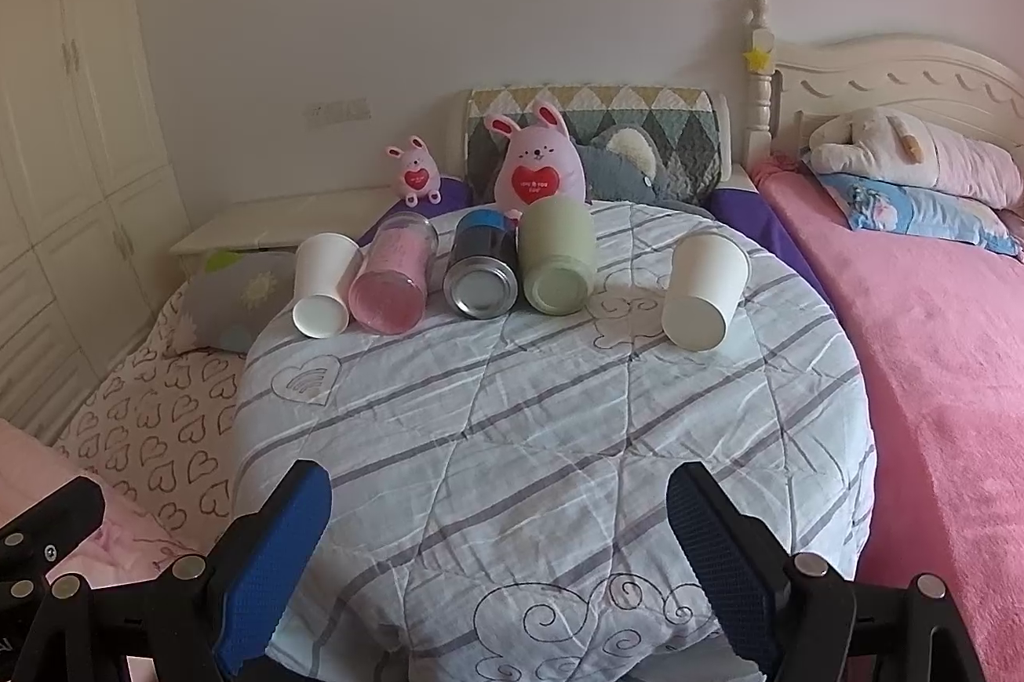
**Question:** Looking from the camera, on which side of the dark metal cup near (482, 270) would you fail to find the white paper cup near (321, 285), left or right?
**Answer:** Right

**Question:** As a shutter curtain closes across the frame starting from the left, which is hidden last, the green cup near (559, 258) or the white paper cup near (321, 285)?
**Answer:** The green cup

